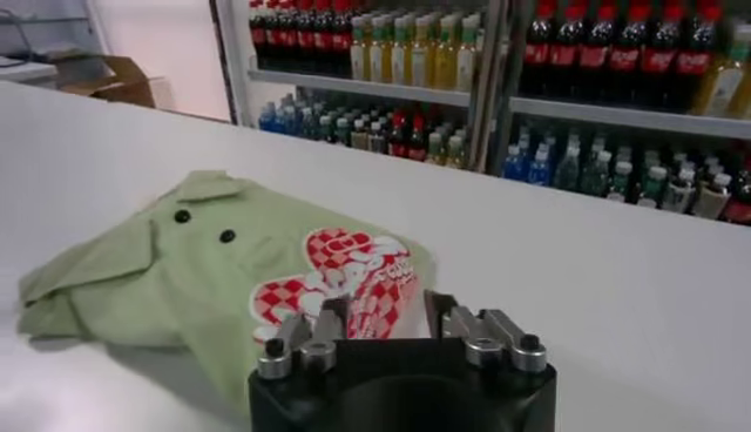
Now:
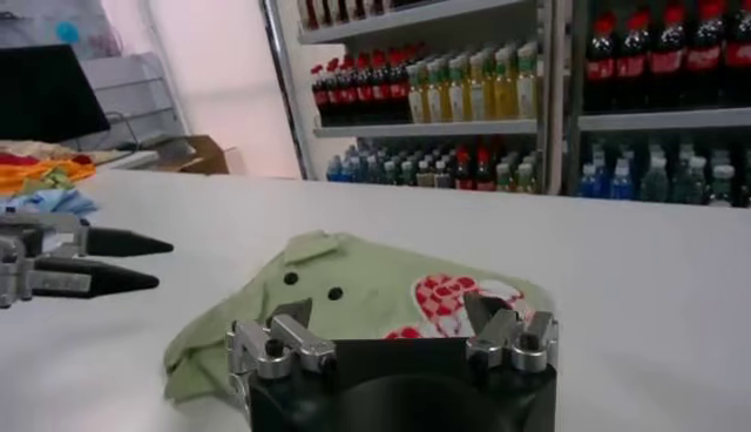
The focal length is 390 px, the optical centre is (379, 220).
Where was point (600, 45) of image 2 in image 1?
[538, 28]
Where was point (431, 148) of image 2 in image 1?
[369, 108]
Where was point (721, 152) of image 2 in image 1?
[625, 149]
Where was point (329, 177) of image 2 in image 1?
[261, 125]
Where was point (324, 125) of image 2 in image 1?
[260, 67]
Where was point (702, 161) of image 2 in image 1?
[608, 155]
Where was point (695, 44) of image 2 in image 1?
[619, 43]
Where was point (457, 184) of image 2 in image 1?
[389, 149]
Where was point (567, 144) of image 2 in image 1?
[496, 123]
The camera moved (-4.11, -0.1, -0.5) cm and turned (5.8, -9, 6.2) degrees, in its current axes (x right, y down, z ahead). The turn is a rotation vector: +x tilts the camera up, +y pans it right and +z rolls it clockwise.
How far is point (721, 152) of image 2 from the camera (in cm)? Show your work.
Same point in image 1: (625, 149)
Lens distortion: small
Corrected for the turn = (625, 149) rotated by (-5.8, 9, -6.2) degrees = (707, 151)
Disparity in x = 707 - 721 = -14 px
Pixels from centre = 707 - 379 = 328 px
Depth = (focal length * move right - pixels from centre * move ahead) / disparity = (390 * (-4.11) - 328 * (-0.5)) / (-14) = (-1602.9 - (-164)) / (-14) = -1438.9 / (-14) = 102.8 cm
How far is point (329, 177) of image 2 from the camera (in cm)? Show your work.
Same point in image 1: (261, 125)
Lens distortion: small
Corrected for the turn = (261, 125) rotated by (-5.8, 9, -6.2) degrees = (320, 178)
Disparity in x = 320 - 329 = -9 px, too small to triangulate
Depth ≈ 167.1 cm
